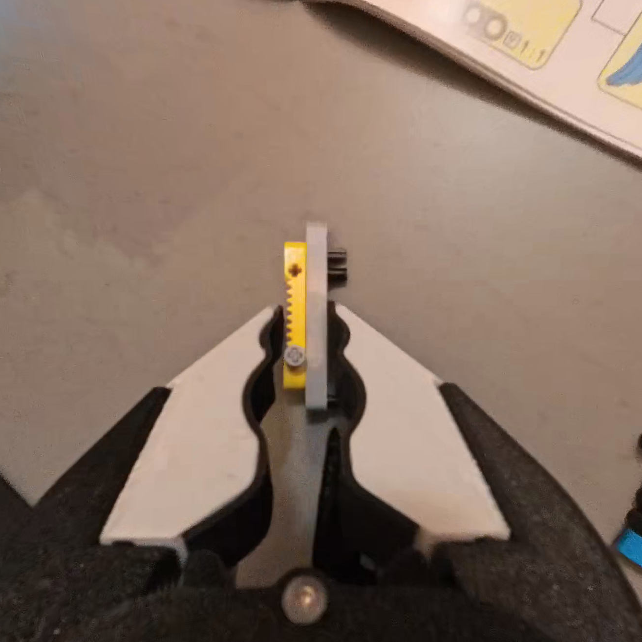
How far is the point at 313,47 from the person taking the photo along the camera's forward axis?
0.164 meters

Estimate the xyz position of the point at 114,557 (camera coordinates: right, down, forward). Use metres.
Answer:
(-0.032, 0.036, 0.057)

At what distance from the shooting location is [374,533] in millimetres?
68

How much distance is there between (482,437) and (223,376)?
60 millimetres

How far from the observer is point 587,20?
0.138m

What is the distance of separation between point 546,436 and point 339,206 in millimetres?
113

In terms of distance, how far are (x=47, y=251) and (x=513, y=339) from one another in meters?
0.208

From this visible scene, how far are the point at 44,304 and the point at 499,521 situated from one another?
207mm

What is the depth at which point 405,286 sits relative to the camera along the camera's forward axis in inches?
5.97

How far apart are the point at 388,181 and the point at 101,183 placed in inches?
5.08

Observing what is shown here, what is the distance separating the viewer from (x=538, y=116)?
0.476ft

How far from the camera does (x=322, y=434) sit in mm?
155

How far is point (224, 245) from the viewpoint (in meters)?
0.168

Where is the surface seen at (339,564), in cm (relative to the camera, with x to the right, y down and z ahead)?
(0.7, 9.7, 15.0)

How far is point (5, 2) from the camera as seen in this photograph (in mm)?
198

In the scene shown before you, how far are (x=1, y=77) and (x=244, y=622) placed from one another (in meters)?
0.261

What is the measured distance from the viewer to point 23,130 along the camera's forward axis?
0.192m

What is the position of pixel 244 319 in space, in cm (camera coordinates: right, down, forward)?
(-3.3, 0.0, 16.5)
